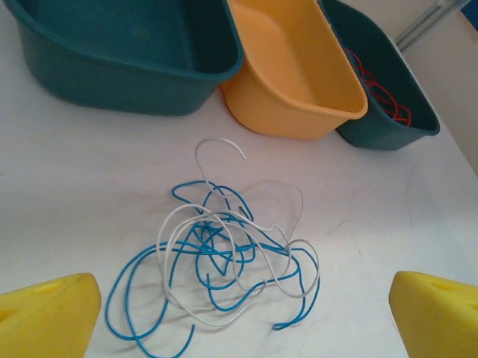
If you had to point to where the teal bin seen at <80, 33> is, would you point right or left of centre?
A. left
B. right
A
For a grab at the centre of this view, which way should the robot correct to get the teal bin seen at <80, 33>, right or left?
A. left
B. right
A
